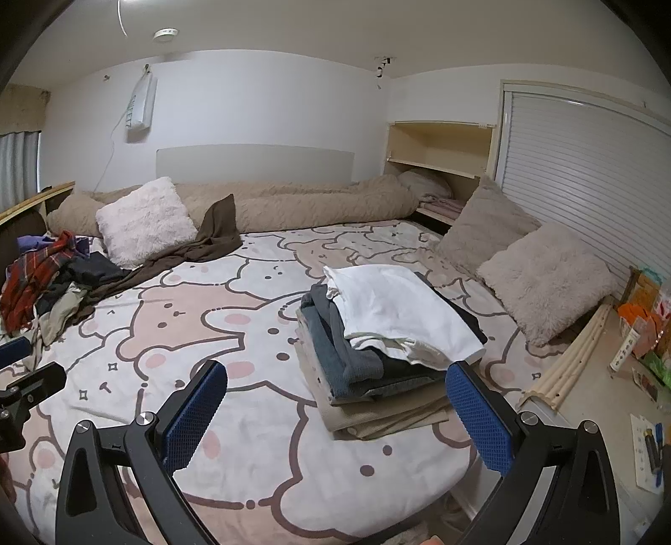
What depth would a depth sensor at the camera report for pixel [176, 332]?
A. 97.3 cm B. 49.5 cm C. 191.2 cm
B
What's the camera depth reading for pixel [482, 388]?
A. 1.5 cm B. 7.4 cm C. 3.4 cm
B
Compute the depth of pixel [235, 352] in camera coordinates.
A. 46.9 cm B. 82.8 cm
A
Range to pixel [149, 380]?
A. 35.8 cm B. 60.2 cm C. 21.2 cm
A
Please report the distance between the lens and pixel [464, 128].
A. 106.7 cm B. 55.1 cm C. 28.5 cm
A
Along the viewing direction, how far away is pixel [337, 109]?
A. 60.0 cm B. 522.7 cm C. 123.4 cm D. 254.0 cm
C
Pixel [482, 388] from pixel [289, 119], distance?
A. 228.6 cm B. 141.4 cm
B
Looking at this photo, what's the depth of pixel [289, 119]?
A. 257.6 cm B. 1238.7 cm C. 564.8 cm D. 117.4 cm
D
